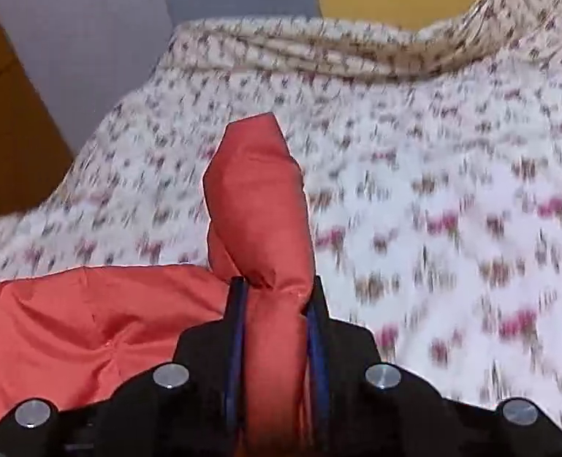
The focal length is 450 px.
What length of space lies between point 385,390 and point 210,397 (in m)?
0.03

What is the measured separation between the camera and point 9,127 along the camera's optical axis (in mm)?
1565

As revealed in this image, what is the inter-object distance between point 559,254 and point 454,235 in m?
0.09

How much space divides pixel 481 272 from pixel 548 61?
67.8cm

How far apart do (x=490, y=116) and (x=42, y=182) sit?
5.771 ft

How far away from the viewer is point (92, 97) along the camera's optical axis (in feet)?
5.49

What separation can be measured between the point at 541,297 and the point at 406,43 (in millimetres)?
679

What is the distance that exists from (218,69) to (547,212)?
0.86 m

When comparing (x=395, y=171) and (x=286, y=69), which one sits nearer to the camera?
(x=395, y=171)

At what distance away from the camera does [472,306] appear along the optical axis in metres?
0.31

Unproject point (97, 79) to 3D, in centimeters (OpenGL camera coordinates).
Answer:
(-72.8, 57.9, -160.3)

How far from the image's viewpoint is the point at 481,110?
579 millimetres

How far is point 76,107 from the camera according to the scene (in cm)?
173.1

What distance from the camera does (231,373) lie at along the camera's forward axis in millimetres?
82

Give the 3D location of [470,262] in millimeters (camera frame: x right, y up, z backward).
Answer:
(150, -30, -334)

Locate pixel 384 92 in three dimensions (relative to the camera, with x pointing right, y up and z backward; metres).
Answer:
(0.179, 0.231, -0.733)

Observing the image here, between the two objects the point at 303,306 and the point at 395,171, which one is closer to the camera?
the point at 303,306

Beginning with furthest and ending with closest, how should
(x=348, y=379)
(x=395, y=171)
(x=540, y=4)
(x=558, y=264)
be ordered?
(x=540, y=4) → (x=395, y=171) → (x=558, y=264) → (x=348, y=379)

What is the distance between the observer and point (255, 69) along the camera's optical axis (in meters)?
1.00

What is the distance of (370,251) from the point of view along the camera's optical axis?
0.38 meters

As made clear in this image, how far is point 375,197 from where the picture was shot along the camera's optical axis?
0.42 meters

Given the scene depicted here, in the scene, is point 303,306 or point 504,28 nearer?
point 303,306

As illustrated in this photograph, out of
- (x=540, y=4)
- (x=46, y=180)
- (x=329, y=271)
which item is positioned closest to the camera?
(x=329, y=271)
